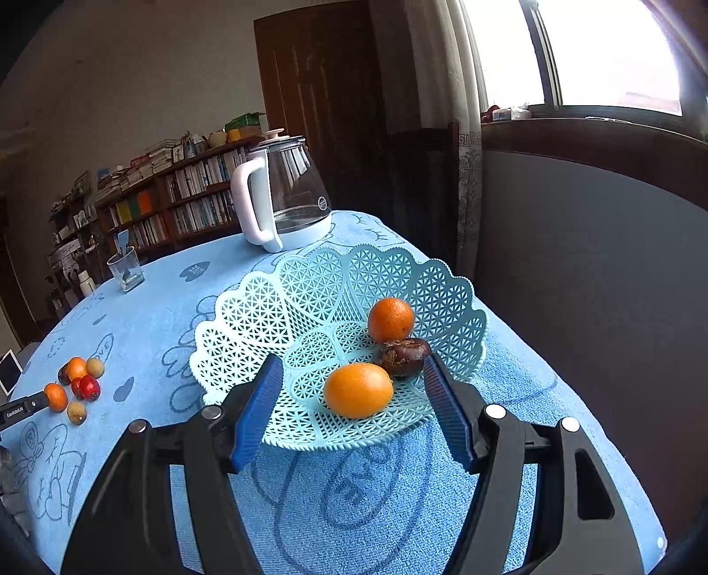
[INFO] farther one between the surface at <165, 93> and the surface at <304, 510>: The surface at <165, 93>.
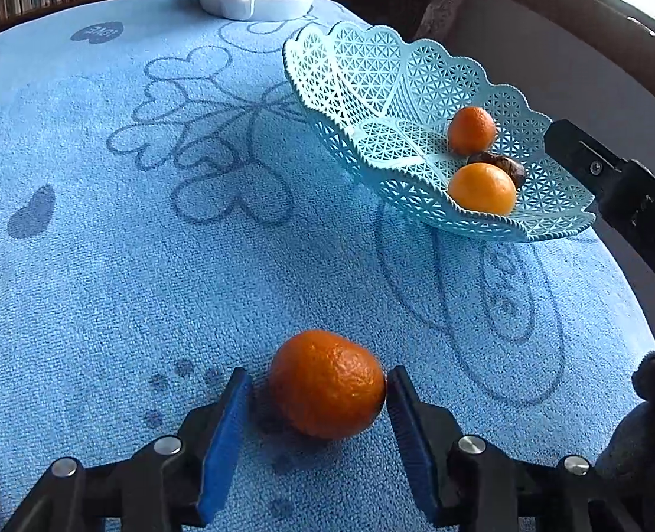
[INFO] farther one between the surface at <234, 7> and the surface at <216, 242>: The surface at <234, 7>.
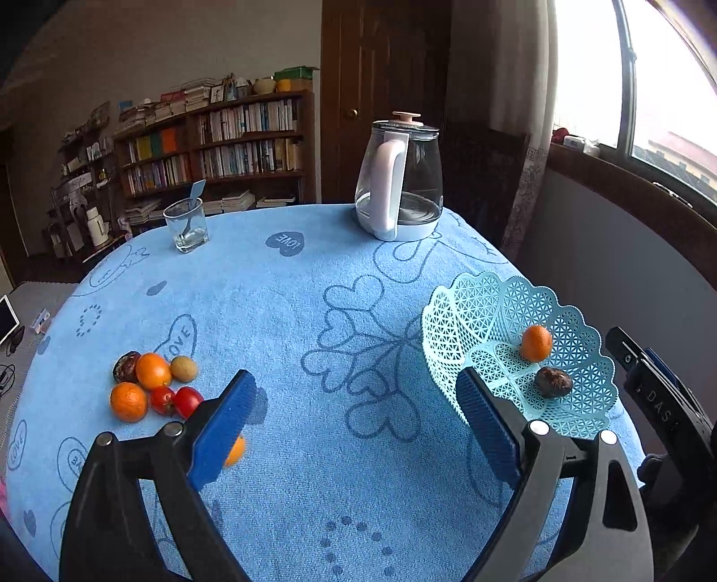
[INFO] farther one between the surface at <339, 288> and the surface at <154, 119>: The surface at <154, 119>.
